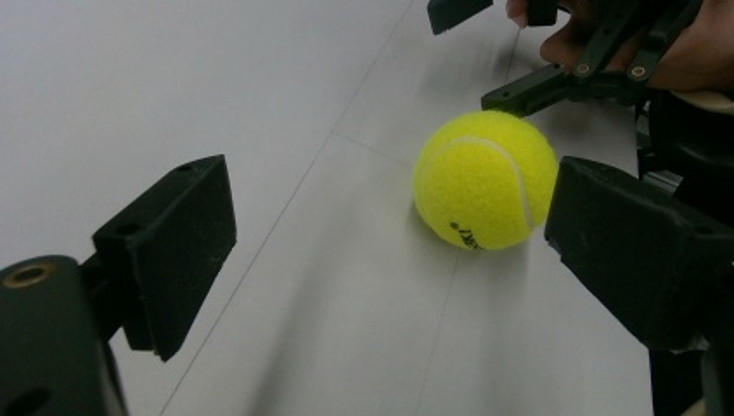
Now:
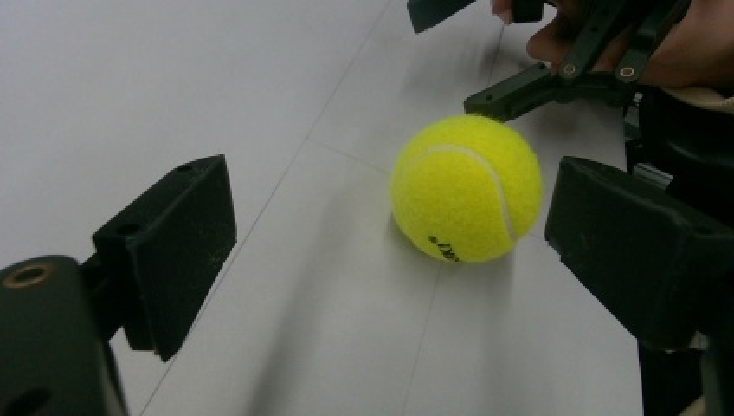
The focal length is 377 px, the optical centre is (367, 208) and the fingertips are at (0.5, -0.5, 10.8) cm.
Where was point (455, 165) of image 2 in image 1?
[478, 155]
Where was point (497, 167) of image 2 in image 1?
[517, 157]
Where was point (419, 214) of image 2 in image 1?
[442, 201]
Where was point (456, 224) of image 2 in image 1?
[477, 210]
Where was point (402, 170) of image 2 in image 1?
[426, 161]
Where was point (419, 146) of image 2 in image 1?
[443, 138]
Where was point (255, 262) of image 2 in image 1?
[279, 253]
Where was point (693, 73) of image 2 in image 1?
[702, 77]
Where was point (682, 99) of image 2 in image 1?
[691, 102]
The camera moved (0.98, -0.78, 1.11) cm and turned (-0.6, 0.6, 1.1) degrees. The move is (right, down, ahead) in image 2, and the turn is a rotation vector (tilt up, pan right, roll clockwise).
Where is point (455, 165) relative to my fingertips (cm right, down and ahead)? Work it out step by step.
Same point in image 1: (478, 155)
Lens distortion: small
With the camera's turn undone = (478, 155) rotated by (0.6, -0.6, -1.1) degrees = (473, 149)
Shift in x = 473 − 455 = 18 px
Pixels from centre = 473 − 367 = 106 px
Depth = (focal length × move right − pixels from centre × move ahead) ÷ shift = (377 × 0.98 − 106 × 1.11) ÷ 18 = (369.46 − 117.66) ÷ 18 = 251.8 ÷ 18 = 14.0 cm
Right of the camera = (x − centre x) × depth ÷ focal length = (455 − 367) × 14.0 ÷ 377 = 3.3 cm
Down from the camera = (y − centre y) × depth ÷ focal length = (165 − 208) × 14.0 ÷ 377 = -1.6 cm
From the fingertips = (right, down, depth) − fingertips = (3.3, -1.6, 14.0) − (0.5, -0.5, 10.8) = (2.8, -1.1, 3.2) cm
Is that point where the fingertips would close? no
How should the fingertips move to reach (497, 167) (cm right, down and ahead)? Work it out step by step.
Same point in image 1: (517, 157)
Lens distortion: small
With the camera's turn undone = (517, 157) rotated by (0.6, -0.6, -1.1) degrees = (512, 150)
Shift in y = 150 − 167 = -17 px
Pixels from centre = 150 − 208 = -58 px
Depth = (focal length × move down − pixels from centre × move ahead) ÷ shift = (377 × (-0.78) − (-58) × 1.11) ÷ (-17) = (-294.06 − (-64.38)) ÷ (-17) = -229.68 ÷ (-17) = 13.5 cm
Right of the camera = (x − centre x) × depth ÷ focal length = (497 − 367) × 13.5 ÷ 377 = 4.7 cm
Down from the camera = (y − centre y) × depth ÷ focal length = (167 − 208) × 13.5 ÷ 377 = -1.5 cm
From the fingertips = (right, down, depth) − fingertips = (4.7, -1.5, 13.5) − (0.5, -0.5, 10.8) = (4.2, -1.0, 2.7) cm
Is that point where the fingertips would close? no
